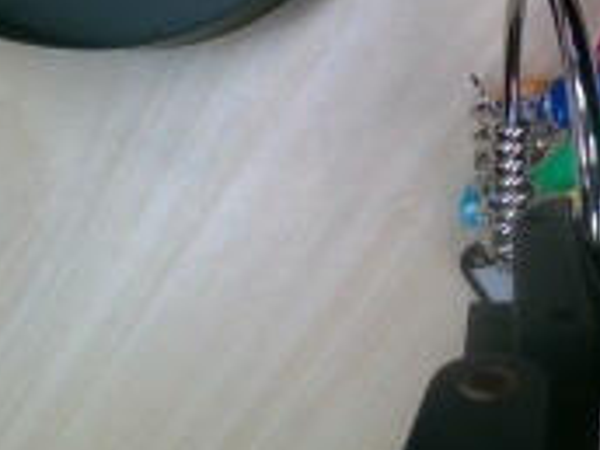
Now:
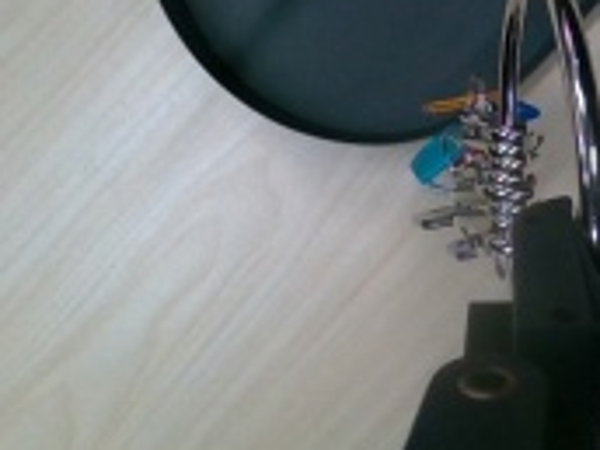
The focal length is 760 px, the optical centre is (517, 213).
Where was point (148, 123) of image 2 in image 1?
out of view
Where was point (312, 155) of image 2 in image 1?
[76, 85]
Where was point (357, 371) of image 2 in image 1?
[190, 375]
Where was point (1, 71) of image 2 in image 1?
out of view
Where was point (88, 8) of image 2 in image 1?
out of view
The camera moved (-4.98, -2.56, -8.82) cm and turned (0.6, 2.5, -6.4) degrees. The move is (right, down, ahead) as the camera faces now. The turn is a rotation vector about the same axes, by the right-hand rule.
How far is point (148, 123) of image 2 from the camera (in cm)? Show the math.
In image 1: out of view, so can't triangulate
Estimated depth ≈ 29.0 cm
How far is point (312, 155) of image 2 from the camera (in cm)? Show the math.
In image 1: (76, 85)
Lens distortion: small
Without the rotation = (76, 85) rotated by (-0.6, -2.5, 6.4) degrees = (49, 39)
Parallax in x = 49 - 312 = -263 px
Pixels from centre = 49 - 517 = -468 px
Depth = (focal length · move right - pixels from centre · move ahead) / parallax = (760 · (-4.98) - (-468) · (-8.82)) / (-263) = (-3784.8 - 4127.76) / (-263) = -7912.56 / (-263) = 30.1 cm
